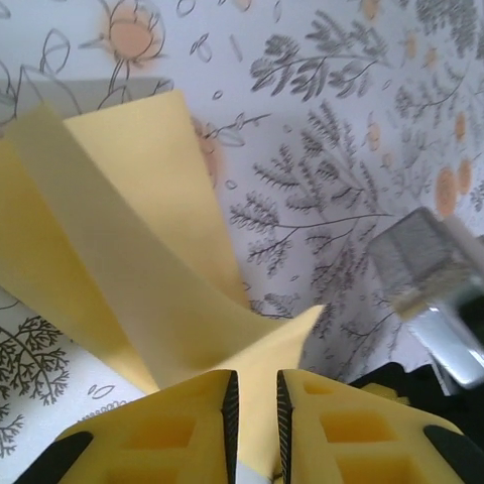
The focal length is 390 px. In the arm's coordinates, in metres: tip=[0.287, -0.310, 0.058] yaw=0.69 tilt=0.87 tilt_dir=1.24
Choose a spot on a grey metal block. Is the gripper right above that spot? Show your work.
Grey metal block: pixel (429, 282)
Where the gripper would land: (188, 359)
Offset right in the image: about 0.036 m
Offset up in the image: about 0.023 m
Image right, in the arm's axes = (cos(yaw), sin(yaw)) = (cos(0.69), sin(0.69)) = (0.771, 0.637)
Image up, in the arm's axes = (-sin(yaw), cos(yaw)) = (-0.637, 0.771)
Move = offset right * image right + offset up * image up = 0.036 * (0.771, 0.637) + 0.023 * (-0.637, 0.771) = (0.013, 0.041) m
Target = tip + move = (0.287, -0.310) + (0.013, 0.041) = (0.300, -0.269) m
Distance to move = sqrt(0.013^2 + 0.041^2) = 0.043 m
Lined up (within 0.02 m)? 0.043 >= 0.02, so no
